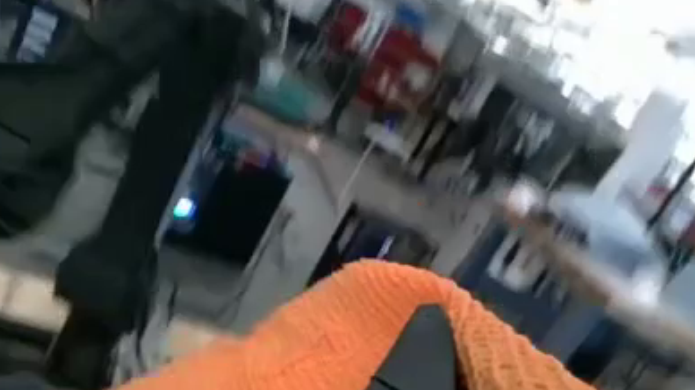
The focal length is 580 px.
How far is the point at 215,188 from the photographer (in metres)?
2.521

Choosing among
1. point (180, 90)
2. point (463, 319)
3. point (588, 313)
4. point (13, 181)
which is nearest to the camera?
point (463, 319)

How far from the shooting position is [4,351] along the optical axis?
0.572 m

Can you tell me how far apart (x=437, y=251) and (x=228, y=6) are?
246.5cm

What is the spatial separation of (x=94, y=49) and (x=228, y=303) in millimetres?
2133

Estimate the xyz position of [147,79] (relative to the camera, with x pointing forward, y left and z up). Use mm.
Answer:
(395, 130, 75)

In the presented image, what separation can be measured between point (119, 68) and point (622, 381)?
2549mm

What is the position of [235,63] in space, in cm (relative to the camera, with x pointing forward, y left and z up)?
(48.6, 8.9, 10.6)

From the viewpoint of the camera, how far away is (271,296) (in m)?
2.620

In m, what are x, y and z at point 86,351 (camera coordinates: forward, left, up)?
(0.587, 0.260, -0.158)

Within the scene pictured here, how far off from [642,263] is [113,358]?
64.16 inches

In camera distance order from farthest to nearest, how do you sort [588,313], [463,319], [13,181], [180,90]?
[588,313] > [180,90] > [13,181] > [463,319]

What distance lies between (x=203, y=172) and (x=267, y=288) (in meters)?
0.602

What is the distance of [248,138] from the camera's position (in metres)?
2.490

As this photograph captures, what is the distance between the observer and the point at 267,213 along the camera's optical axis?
2631 mm

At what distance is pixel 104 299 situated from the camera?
1.837 feet

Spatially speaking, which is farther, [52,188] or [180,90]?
[180,90]

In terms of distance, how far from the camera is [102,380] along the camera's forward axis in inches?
23.59

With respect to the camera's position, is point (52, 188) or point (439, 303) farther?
point (52, 188)

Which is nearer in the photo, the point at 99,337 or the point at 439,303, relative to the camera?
the point at 439,303

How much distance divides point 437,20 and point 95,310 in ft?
14.681

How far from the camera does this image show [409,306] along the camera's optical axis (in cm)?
10.4

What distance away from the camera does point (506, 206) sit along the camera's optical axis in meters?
1.893
